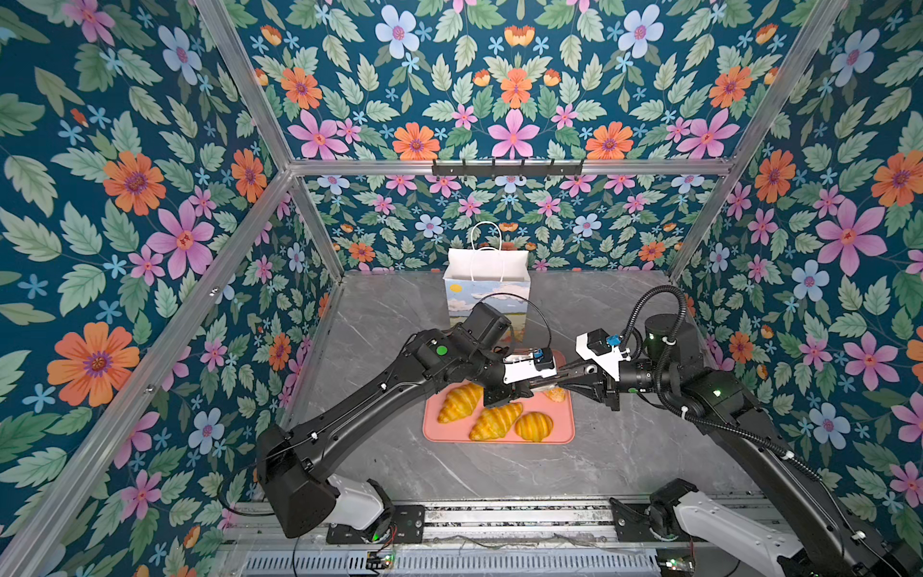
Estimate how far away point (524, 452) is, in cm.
85.8
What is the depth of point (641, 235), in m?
1.148
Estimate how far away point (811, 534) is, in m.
0.410
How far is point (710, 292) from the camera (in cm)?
108.8
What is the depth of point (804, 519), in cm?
41.3
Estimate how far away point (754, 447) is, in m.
0.443
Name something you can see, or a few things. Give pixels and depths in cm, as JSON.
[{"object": "round striped bun", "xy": [534, 426], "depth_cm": 84.5}]
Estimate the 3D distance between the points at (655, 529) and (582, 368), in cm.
41.1
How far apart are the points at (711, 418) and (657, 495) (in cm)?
29.5
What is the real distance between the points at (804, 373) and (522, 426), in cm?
63.5
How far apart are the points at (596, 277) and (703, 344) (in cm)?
39.1
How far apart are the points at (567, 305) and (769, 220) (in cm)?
55.6
